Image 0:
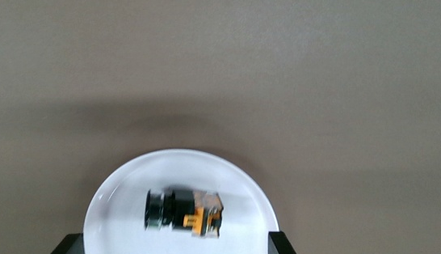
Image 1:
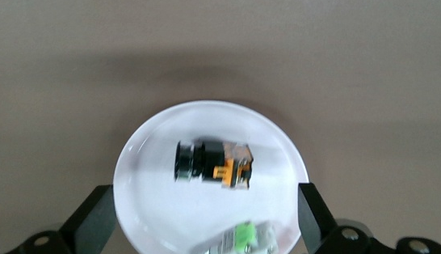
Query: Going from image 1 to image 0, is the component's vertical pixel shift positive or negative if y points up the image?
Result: Negative.
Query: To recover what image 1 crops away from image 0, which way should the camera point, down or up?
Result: Up.
